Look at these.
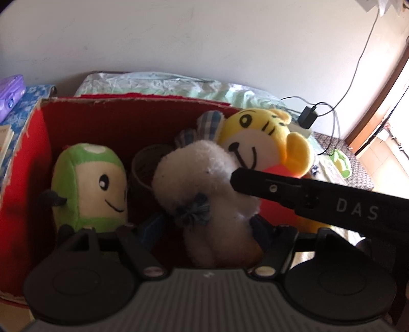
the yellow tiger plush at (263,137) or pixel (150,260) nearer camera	pixel (150,260)
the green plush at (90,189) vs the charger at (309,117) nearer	the green plush
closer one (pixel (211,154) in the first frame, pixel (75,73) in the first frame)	pixel (211,154) in the first frame
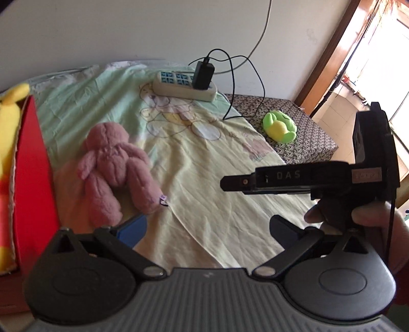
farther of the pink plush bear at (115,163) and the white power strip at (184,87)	the white power strip
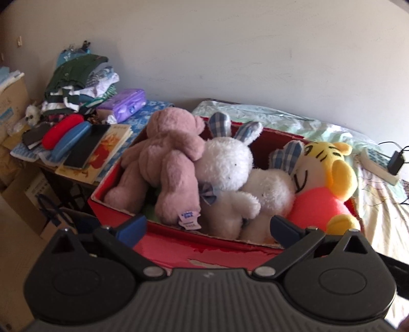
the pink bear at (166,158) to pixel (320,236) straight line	0.148 metres
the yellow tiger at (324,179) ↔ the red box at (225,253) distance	0.143 metres
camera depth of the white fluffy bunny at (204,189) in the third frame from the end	0.137 metres
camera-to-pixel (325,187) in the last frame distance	0.193 metres
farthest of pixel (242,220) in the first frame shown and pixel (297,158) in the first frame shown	pixel (297,158) in the first frame shown
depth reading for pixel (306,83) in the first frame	0.750 metres
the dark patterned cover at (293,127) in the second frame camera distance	0.728 metres
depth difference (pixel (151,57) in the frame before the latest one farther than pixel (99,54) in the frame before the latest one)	0.118 metres
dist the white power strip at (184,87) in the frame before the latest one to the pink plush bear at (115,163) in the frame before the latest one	0.302 metres
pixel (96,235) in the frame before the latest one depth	0.080 metres
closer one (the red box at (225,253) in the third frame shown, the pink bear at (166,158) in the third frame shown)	the red box
